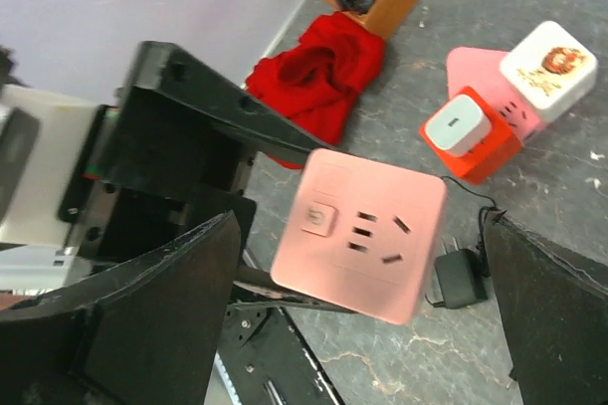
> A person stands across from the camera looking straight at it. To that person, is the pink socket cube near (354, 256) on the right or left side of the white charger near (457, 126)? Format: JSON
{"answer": "right"}
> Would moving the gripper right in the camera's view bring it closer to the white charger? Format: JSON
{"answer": "yes"}
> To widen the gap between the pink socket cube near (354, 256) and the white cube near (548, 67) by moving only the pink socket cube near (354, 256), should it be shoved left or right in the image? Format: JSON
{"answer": "left"}
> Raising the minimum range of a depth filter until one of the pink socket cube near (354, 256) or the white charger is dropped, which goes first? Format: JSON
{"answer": "the pink socket cube"}
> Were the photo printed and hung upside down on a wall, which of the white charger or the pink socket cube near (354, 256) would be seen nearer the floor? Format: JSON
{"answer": "the white charger"}
